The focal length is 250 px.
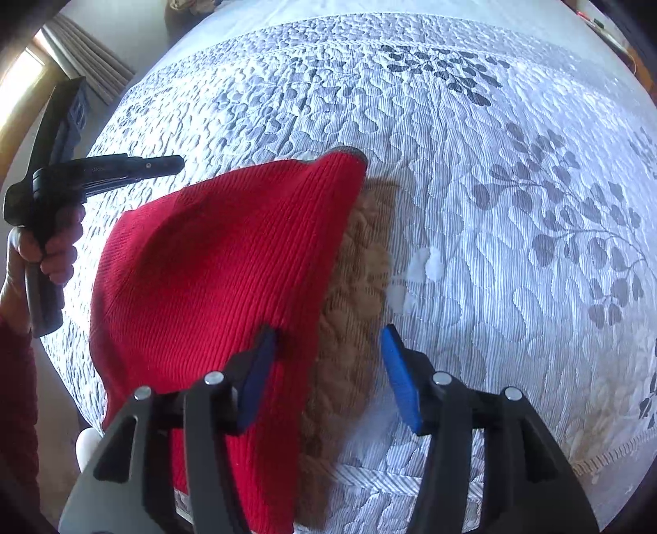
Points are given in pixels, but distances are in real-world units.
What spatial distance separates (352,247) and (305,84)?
23.6 centimetres

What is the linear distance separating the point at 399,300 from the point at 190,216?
177 millimetres

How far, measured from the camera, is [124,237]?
0.655 ft

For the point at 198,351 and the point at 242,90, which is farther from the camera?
the point at 242,90

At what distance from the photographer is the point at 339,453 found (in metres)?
0.14

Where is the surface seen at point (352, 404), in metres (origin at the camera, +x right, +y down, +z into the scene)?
(0.015, 0.088, 0.148)

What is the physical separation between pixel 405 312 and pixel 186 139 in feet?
1.14

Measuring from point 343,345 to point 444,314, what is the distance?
70 millimetres

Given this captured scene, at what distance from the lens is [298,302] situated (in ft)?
0.44

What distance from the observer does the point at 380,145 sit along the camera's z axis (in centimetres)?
20.5

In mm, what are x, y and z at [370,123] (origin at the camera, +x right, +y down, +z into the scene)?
(40, -145, 217)

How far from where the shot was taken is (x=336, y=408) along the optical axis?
0.15m

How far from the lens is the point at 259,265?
0.14 metres

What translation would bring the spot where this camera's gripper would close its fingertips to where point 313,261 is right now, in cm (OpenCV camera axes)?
(-1.0, -4.1, 1.4)

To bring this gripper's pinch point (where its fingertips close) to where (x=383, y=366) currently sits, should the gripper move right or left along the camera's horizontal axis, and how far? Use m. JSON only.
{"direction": "right", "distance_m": 0.034}

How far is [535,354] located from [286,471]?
0.18 metres

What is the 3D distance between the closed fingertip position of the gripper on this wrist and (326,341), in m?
0.04

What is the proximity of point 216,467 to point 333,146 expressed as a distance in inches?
9.43

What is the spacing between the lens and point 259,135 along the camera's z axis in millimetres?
240

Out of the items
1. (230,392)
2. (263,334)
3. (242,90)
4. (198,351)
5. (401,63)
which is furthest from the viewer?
(242,90)

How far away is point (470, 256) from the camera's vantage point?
0.16 meters

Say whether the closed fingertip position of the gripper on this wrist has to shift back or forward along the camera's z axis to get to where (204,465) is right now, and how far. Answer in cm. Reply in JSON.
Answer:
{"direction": "back", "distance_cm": 9.0}

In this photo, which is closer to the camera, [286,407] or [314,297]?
[286,407]

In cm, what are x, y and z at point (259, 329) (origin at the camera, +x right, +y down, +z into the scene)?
(-3.6, 3.1, 12.5)

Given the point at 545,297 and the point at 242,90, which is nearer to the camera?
the point at 545,297

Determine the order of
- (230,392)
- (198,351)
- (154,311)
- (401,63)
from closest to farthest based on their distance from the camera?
1. (230,392)
2. (198,351)
3. (154,311)
4. (401,63)

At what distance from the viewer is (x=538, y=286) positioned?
136 millimetres
